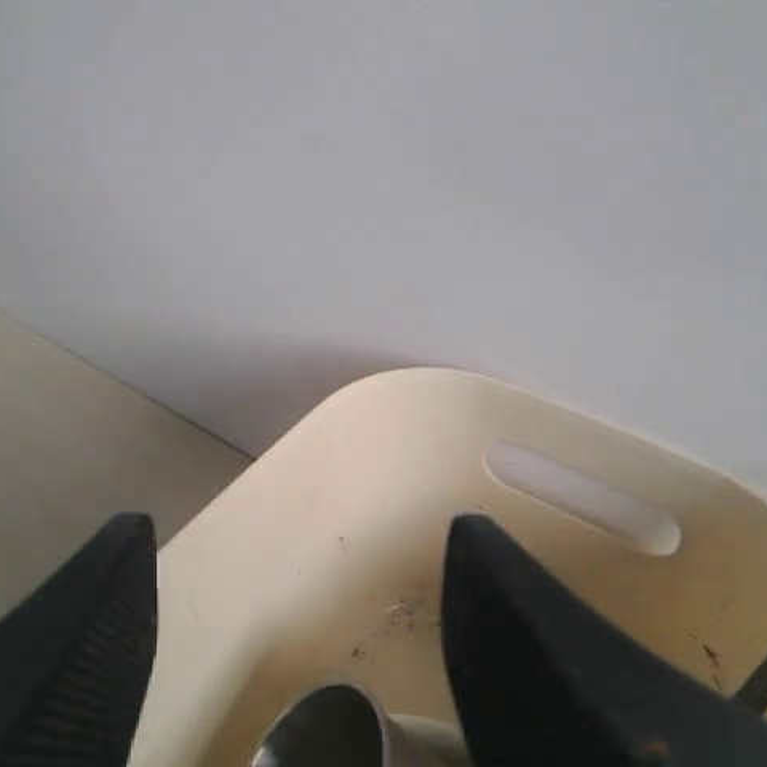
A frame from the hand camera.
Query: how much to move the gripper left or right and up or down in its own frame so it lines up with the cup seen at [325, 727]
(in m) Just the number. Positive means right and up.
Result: [+0.01, -0.14]
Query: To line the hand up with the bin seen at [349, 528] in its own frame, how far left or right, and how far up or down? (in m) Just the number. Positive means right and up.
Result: [+0.02, -0.12]
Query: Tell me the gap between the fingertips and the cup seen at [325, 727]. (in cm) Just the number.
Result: 18
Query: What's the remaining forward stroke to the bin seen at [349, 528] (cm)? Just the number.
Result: 19
